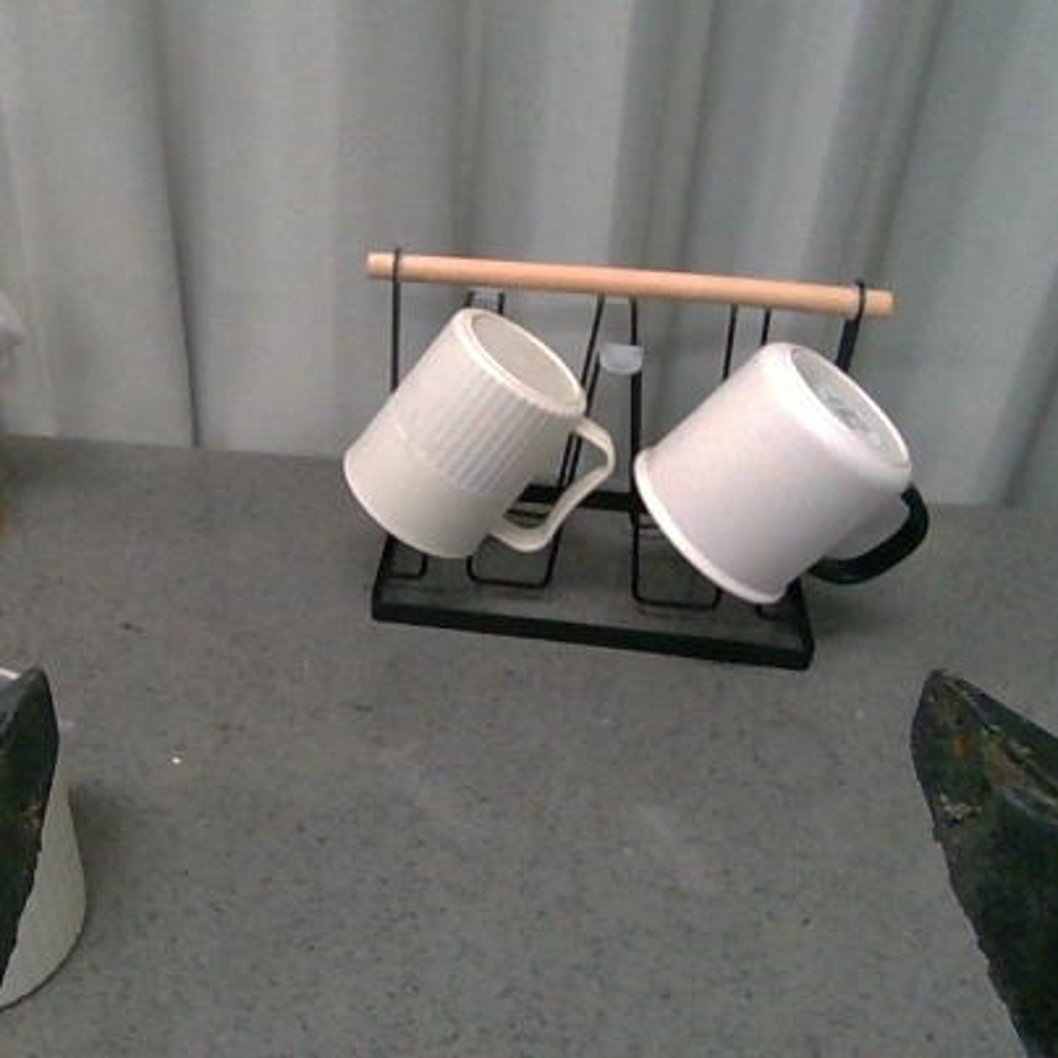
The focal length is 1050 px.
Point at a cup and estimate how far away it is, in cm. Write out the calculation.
Location: (491, 409)
Opposite edges: (412, 543), (559, 359)
Size in the image = sqrt((559 - 412)**2 + (543 - 359)**2) = 236 px
Actual size ~ 11.3 cm
Depth = focal length * actual size / size in the image = 1050 * 11.3 / 236 = 50.3 cm
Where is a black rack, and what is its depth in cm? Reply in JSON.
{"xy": [606, 587], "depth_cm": 56.8}
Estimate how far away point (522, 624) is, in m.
0.537
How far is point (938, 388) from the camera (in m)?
0.636
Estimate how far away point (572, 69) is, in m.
0.560
